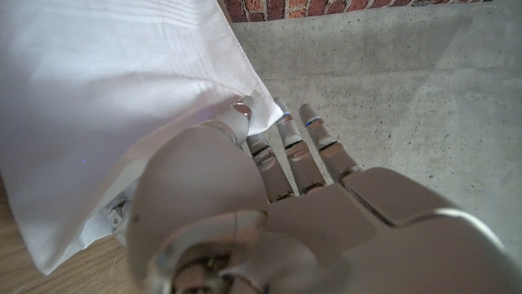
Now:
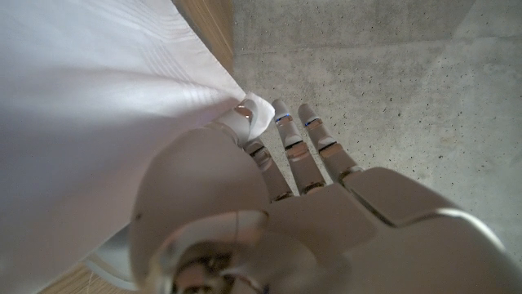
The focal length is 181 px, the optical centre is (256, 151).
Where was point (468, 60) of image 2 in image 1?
[451, 88]
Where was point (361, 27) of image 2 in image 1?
[352, 58]
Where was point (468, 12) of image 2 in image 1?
[447, 47]
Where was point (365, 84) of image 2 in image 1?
[357, 108]
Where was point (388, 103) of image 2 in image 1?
[379, 125]
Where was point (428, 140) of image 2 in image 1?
[418, 161]
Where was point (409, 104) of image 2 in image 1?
[399, 127]
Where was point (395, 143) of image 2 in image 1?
[387, 162]
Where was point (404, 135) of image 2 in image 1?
[395, 156]
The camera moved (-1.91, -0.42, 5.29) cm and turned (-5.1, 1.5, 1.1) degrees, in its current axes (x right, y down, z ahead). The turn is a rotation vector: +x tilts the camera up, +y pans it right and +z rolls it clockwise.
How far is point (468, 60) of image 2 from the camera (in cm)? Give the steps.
Match in image 1: (451, 88)
Lens distortion: small, but non-square pixels can throw off triangulation
Estimated depth ≈ 59.8 cm
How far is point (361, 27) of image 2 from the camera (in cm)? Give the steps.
Match in image 1: (352, 58)
Lens distortion: small, but non-square pixels can throw off triangulation
Estimated depth ≈ 63.0 cm
